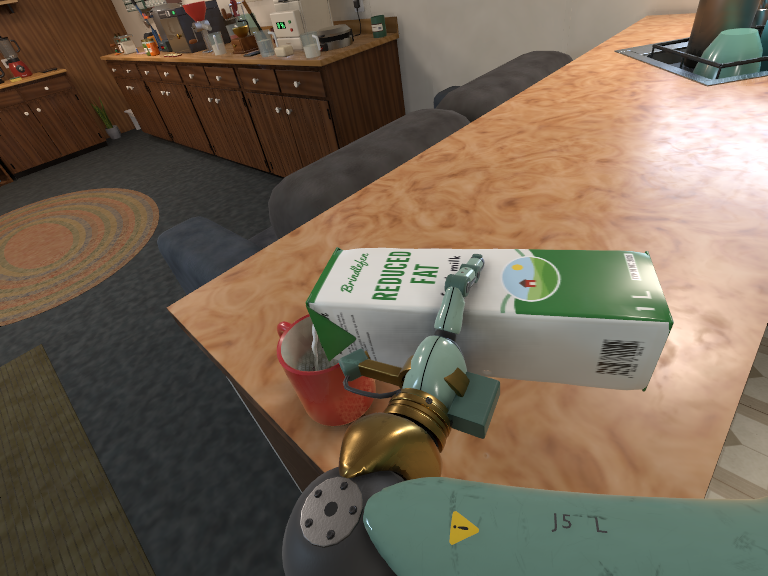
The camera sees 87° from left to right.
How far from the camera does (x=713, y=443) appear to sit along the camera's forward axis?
1.067 feet

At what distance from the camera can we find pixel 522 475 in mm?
329

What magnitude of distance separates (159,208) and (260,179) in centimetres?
82.2

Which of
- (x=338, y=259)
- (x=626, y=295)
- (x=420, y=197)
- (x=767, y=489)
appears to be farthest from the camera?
(x=767, y=489)

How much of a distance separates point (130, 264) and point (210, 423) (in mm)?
1574

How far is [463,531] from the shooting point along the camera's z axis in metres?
0.146

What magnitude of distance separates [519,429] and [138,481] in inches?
60.11

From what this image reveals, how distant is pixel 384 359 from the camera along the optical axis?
0.301 metres

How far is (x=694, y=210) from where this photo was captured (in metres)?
0.566

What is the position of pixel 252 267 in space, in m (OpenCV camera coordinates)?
(-0.207, -0.032, 0.632)

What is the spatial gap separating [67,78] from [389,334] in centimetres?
590.1

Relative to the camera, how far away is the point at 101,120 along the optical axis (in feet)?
16.847

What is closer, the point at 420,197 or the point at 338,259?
the point at 338,259

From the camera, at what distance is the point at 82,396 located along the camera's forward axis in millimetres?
1753

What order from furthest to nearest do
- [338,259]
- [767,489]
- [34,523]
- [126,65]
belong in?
[126,65] > [34,523] > [767,489] > [338,259]

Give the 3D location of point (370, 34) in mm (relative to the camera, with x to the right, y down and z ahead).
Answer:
(-84, -1570, 2488)

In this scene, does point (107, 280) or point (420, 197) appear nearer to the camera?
point (420, 197)

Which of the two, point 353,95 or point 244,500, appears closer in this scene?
point 244,500

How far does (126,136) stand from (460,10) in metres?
4.858

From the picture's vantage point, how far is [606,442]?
0.339m

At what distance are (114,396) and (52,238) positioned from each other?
211.2 centimetres

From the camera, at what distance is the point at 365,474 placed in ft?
0.583

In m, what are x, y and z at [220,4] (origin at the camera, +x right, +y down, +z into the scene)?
(-1.384, -2.400, 3.401)
